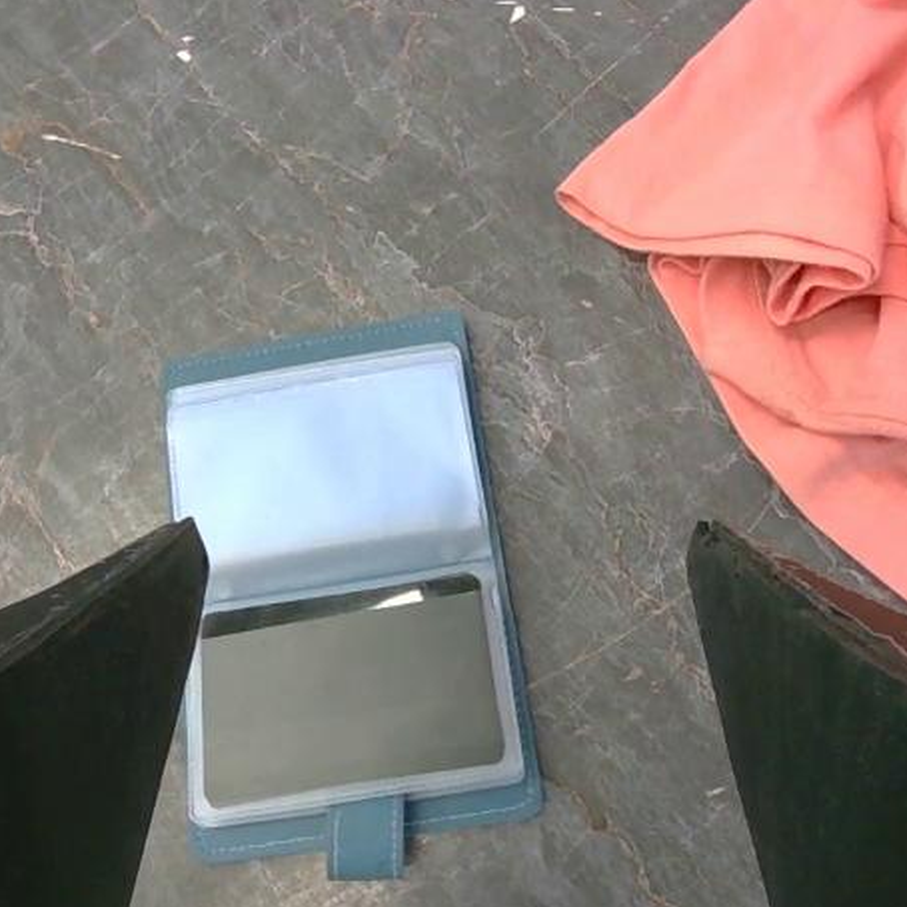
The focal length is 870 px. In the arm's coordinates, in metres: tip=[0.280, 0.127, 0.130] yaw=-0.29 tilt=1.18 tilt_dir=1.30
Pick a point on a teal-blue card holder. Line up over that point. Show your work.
Teal-blue card holder: pixel (318, 460)
Going straight down, the gripper lands at: (466, 607)
Gap right in the image ≈ -0.045 m
Gap up in the image ≈ 0.045 m
Image right, in the arm's axes = (cos(yaw), sin(yaw)) = (cos(-0.29), sin(-0.29)) = (0.958, -0.286)
Image up, in the arm's axes = (-sin(yaw), cos(yaw)) = (0.286, 0.958)
Move = gap right * image right + gap up * image up = -0.045 * (0.958, -0.286) + 0.045 * (0.286, 0.958) = (-0.030, 0.056) m
Goal = tip + move = (0.280, 0.127) + (-0.030, 0.056) = (0.250, 0.183) m
Distance to move = sqrt((-0.030)^2 + 0.056^2) = 0.064 m
Lined up before moving (within 0.02 m)? 0.064 >= 0.02, so no
